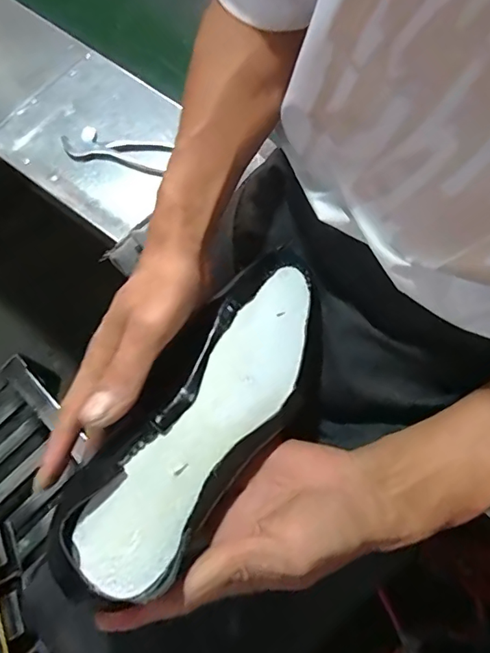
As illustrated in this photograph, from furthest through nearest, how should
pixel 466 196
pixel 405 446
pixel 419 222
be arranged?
pixel 405 446 → pixel 419 222 → pixel 466 196

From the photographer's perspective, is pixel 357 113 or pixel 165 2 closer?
pixel 357 113

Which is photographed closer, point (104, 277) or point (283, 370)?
point (283, 370)

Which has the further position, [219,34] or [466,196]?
[219,34]

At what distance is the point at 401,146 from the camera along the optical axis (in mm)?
311

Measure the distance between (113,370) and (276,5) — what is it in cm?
27.0

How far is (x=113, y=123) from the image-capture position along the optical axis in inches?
26.68

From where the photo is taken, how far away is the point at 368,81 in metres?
0.278

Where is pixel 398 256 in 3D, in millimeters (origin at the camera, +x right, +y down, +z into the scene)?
(108, -51, 344)

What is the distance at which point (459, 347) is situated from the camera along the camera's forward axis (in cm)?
39.8

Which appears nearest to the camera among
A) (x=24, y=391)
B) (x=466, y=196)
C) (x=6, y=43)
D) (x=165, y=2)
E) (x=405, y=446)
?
(x=466, y=196)

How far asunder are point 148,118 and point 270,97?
384 mm

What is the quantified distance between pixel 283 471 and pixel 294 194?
0.764 feet

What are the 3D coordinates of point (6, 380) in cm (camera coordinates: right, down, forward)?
(-49.1, 10.3, 103.6)

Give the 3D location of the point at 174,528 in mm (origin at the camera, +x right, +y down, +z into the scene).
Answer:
(-42, 117, 317)

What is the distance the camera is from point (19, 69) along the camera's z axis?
27.64 inches

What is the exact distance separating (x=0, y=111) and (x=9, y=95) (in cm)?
3.3

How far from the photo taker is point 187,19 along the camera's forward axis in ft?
2.782

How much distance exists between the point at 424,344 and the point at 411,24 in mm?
249

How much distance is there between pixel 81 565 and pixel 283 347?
0.185 metres

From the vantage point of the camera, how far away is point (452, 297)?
35.5 centimetres

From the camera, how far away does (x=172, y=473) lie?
1.062 ft

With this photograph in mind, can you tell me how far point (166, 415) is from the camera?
334 mm
